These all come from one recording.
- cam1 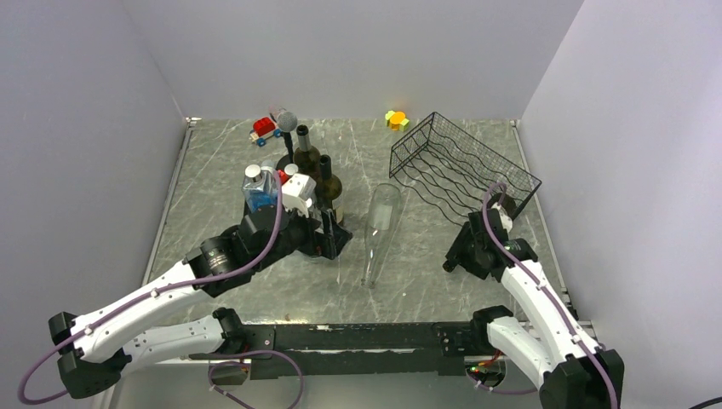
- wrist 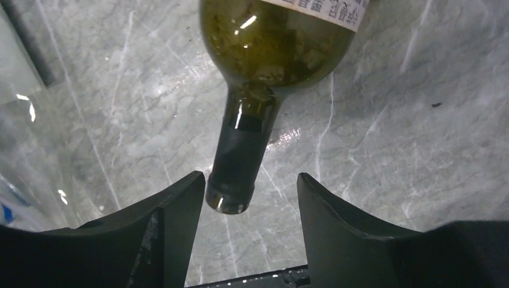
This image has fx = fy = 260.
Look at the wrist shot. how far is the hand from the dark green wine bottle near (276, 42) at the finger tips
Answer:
0.074 m
